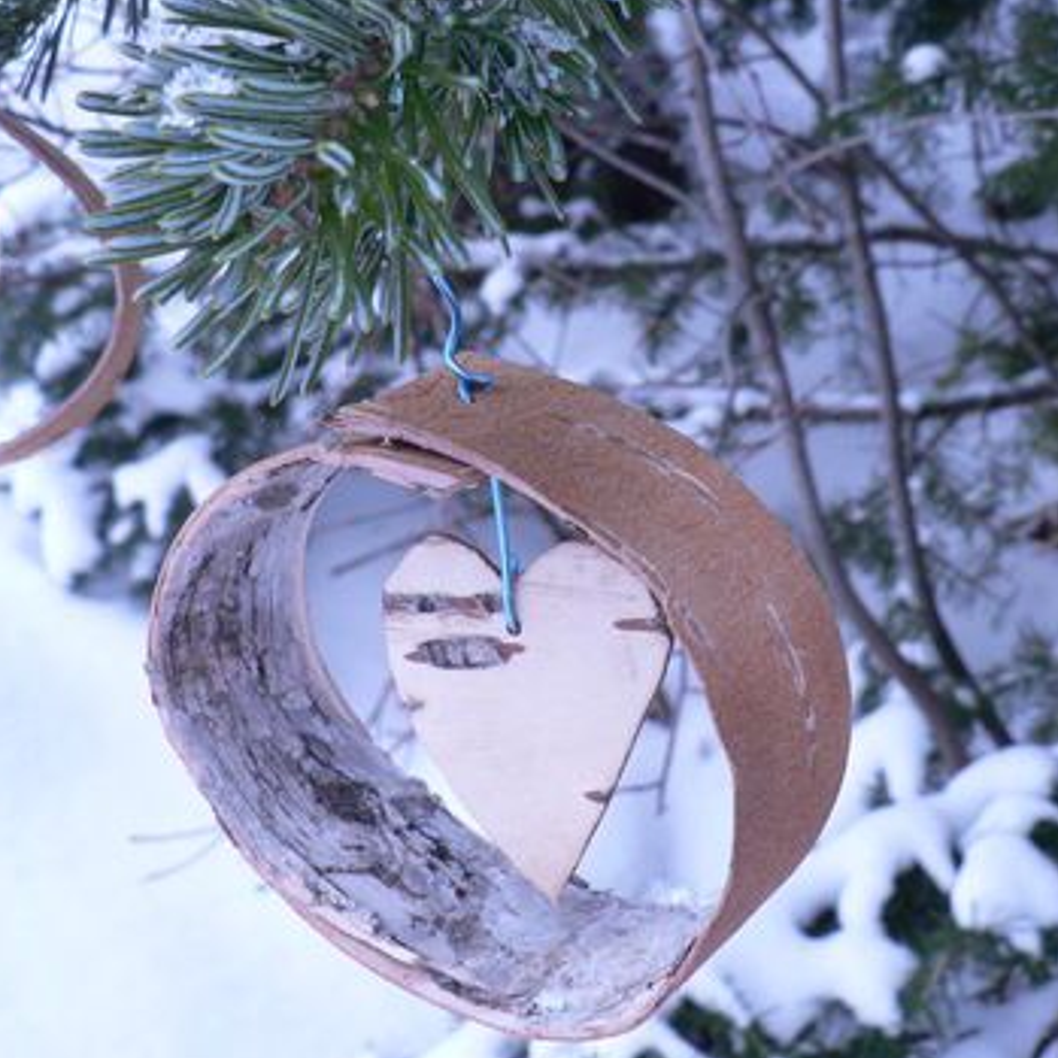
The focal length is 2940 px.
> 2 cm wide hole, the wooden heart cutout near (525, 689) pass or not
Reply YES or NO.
NO
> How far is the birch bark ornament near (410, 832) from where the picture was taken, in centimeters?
49.2 cm
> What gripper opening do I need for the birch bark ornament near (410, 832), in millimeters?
101 mm
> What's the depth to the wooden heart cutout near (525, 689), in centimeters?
45.5 cm
